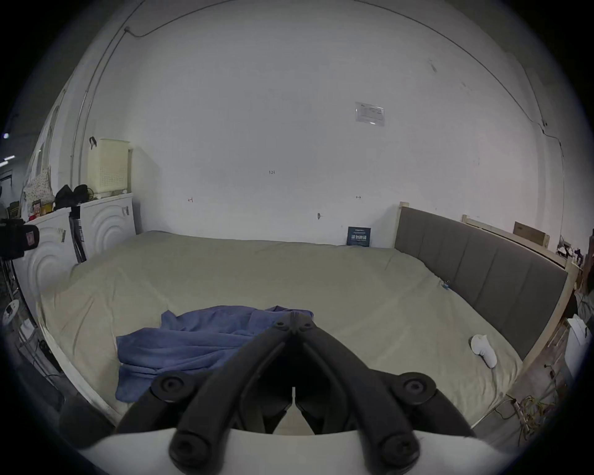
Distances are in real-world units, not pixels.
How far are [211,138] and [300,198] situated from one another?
0.801m

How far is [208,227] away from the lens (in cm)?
123.0

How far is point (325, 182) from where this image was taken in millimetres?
1143

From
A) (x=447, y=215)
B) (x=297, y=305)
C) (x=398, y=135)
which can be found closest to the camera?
(x=297, y=305)

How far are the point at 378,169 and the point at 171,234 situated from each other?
1656mm

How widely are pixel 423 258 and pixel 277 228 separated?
37.48 inches

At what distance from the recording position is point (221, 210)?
1196mm

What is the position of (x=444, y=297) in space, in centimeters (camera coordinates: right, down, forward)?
(57.7, 23.5, 50.2)

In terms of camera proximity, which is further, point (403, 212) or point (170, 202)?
point (170, 202)

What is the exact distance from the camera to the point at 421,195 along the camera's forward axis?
1143 millimetres

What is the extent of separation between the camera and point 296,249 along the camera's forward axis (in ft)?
3.468

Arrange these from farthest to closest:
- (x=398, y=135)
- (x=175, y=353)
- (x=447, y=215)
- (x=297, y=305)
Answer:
(x=447, y=215), (x=398, y=135), (x=297, y=305), (x=175, y=353)

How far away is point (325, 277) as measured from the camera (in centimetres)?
72.2

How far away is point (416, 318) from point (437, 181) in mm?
1250

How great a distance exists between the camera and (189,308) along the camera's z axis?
1.469 feet

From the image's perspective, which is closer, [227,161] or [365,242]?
[227,161]

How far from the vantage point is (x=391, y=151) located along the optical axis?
1.063 meters

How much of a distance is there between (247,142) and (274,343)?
1.265m

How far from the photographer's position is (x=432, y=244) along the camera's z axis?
0.732 meters

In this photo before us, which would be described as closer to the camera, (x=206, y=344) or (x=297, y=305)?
(x=206, y=344)

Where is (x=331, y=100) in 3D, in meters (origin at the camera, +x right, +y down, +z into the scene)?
(0.242, -0.961, 0.970)

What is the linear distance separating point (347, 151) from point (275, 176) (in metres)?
0.520

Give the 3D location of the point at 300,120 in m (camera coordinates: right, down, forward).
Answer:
(0.021, -0.793, 1.023)
